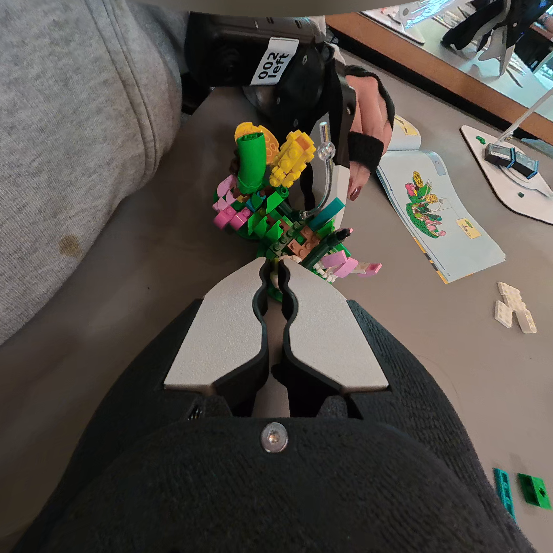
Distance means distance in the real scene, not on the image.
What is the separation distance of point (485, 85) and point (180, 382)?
0.728 meters

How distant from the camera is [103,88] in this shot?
0.386 ft

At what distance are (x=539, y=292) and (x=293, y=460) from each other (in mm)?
386

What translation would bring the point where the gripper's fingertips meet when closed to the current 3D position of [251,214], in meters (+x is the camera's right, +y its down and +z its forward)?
(-0.015, -0.030, 0.000)

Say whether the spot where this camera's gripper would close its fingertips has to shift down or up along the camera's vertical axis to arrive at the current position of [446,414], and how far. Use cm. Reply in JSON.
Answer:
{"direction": "down", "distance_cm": 4.3}

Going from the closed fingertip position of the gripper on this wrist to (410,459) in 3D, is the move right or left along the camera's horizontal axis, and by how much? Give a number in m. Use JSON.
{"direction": "right", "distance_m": 0.028}

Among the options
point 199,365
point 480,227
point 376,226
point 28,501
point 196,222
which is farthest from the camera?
point 480,227

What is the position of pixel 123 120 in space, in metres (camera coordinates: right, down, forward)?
(-0.087, -0.089, 0.132)

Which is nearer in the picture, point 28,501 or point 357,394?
point 357,394

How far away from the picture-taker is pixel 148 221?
17.2 cm

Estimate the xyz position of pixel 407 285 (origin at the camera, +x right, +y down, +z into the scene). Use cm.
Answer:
(12.4, 0.9, 21.9)

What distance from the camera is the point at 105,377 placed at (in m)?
0.123

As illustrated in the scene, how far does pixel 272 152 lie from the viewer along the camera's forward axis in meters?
0.131

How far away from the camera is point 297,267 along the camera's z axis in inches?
4.64

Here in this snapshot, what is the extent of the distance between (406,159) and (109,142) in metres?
0.322

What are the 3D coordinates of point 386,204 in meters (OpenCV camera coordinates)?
(0.127, -0.084, 0.269)

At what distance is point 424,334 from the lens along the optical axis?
19.8 centimetres

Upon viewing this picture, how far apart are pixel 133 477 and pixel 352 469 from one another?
4.2 centimetres

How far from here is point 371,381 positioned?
0.065 meters

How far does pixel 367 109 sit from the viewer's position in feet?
0.594

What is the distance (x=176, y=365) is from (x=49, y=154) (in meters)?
0.113

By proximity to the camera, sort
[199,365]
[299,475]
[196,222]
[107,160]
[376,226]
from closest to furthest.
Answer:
[299,475] → [199,365] → [107,160] → [196,222] → [376,226]

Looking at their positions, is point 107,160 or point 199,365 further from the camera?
point 107,160

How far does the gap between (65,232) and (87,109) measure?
0.062 metres

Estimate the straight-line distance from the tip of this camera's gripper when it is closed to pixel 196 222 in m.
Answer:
0.082

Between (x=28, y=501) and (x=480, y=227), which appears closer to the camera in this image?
(x=28, y=501)

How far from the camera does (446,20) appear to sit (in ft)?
2.225
